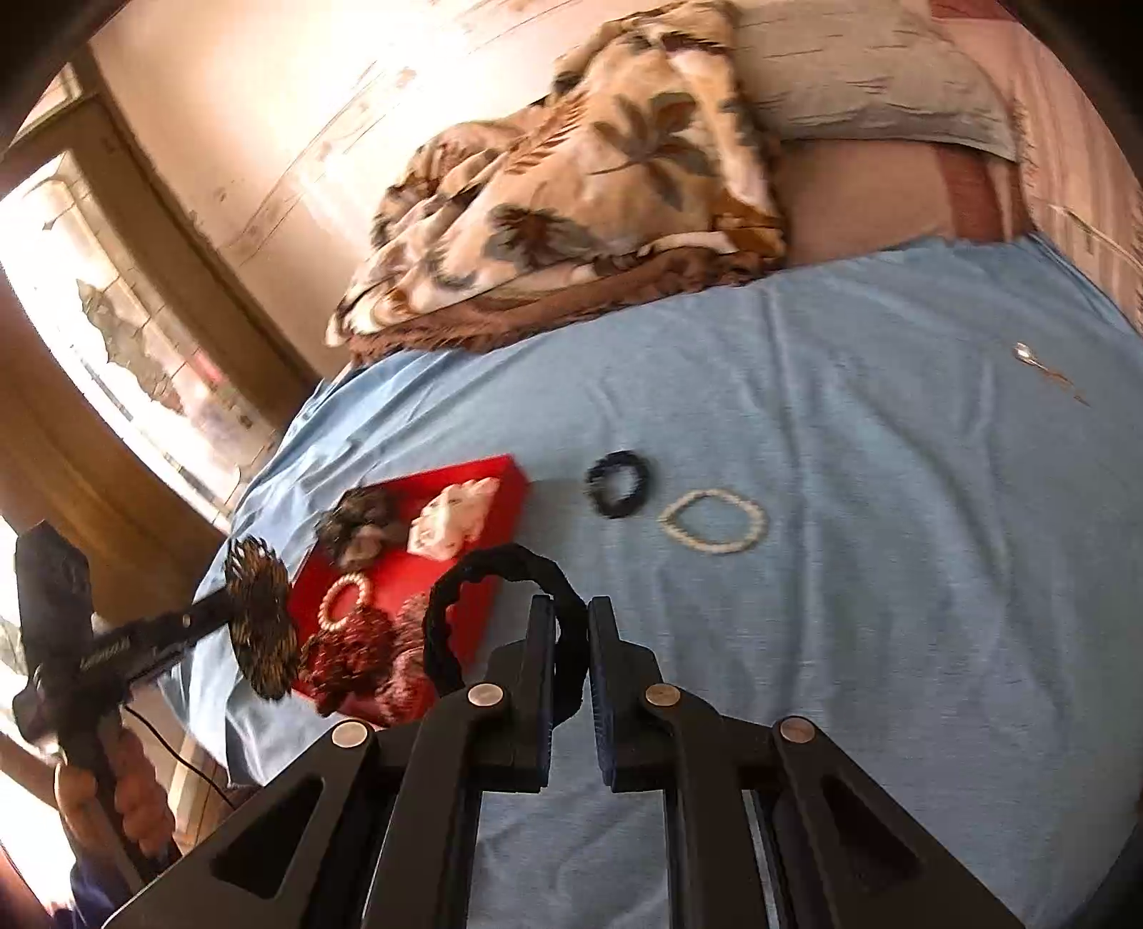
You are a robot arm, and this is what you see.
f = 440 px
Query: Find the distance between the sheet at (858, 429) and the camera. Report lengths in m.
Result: I'd estimate 0.255m.
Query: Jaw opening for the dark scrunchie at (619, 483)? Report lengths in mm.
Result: I'd put it at 52mm.
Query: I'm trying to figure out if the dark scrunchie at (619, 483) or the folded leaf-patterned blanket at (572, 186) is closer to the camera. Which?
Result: That's the dark scrunchie.
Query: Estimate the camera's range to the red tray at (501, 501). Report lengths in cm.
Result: Around 33.7cm.
